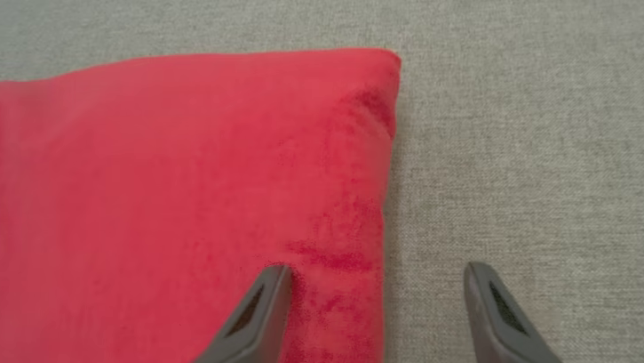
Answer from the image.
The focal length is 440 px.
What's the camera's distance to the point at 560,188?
Somewhere near 5.4 inches.
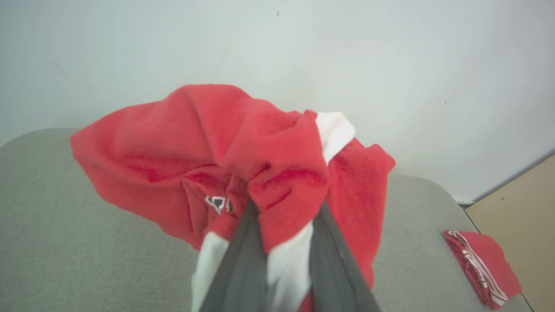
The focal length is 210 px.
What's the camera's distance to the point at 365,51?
Somewhere near 18.8 inches.
